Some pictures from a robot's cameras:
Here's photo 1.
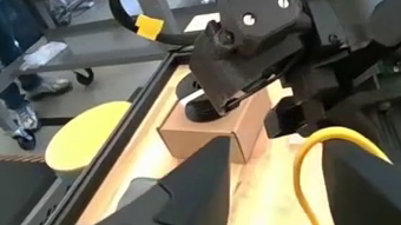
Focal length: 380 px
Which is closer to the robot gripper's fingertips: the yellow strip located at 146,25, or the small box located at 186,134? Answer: the yellow strip
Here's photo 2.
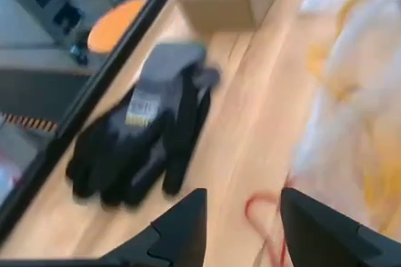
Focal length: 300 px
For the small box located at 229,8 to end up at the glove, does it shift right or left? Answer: left
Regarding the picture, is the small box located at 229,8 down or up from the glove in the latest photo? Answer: up
